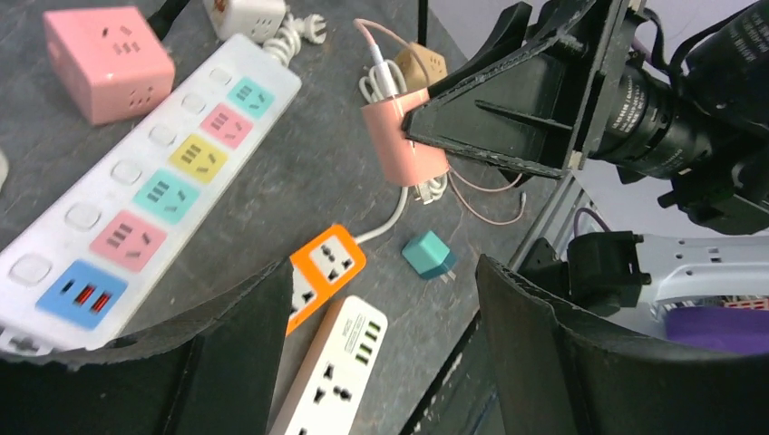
Sweeping a sheet leftward across the whole view, which ends up covered first: the white plug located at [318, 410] or the pink socket cube located at [111, 61]?
Answer: the white plug
Always grabbing the leftmost remaining item in view, which of the white plug or the pink socket cube located at [111, 61] gets picked second?
Answer: the white plug
